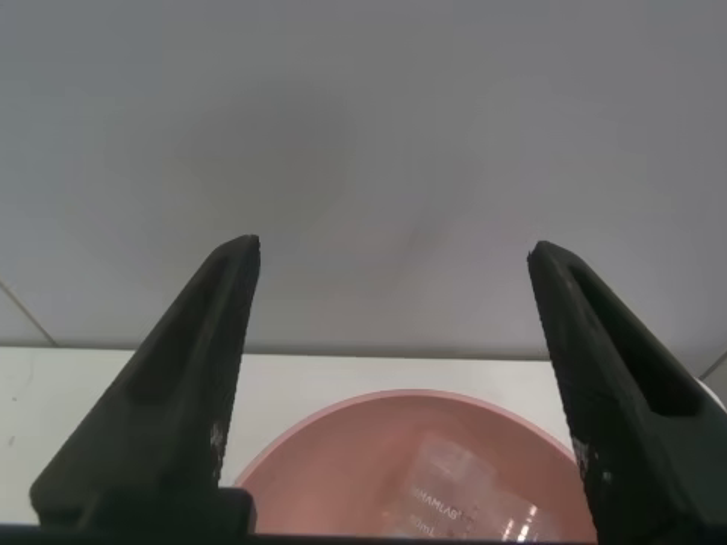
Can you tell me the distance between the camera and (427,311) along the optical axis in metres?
0.255

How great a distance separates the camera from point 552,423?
0.257m

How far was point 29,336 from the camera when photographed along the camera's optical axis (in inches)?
11.14

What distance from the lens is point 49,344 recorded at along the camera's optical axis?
0.949 ft

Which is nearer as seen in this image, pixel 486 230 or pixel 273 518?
pixel 273 518

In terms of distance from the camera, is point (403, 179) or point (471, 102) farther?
point (403, 179)

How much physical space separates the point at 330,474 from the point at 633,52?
0.183m

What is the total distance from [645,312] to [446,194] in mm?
138

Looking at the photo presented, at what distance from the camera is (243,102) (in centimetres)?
16.7

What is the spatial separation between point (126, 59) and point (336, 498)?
180 mm

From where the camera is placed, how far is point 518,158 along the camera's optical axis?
18.4 centimetres

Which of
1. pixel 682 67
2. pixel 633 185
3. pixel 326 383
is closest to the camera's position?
pixel 682 67

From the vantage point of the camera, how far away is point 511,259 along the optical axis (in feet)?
0.741

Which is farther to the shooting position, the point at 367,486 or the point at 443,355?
the point at 443,355

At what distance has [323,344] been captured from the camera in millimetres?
280

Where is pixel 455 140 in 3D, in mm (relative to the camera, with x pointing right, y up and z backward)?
(33, 48, -179)

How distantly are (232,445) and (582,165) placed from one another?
8.14 inches

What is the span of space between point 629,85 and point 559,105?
2.2 centimetres

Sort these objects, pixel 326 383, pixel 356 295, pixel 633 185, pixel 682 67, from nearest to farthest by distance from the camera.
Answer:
pixel 682 67 < pixel 633 185 < pixel 356 295 < pixel 326 383

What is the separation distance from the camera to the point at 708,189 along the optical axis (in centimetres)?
19.6

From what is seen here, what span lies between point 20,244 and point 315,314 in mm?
143

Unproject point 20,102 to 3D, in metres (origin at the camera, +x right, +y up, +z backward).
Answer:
(-0.120, 0.059, -0.168)

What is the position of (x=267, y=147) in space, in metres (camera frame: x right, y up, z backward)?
(-0.035, 0.046, -0.181)
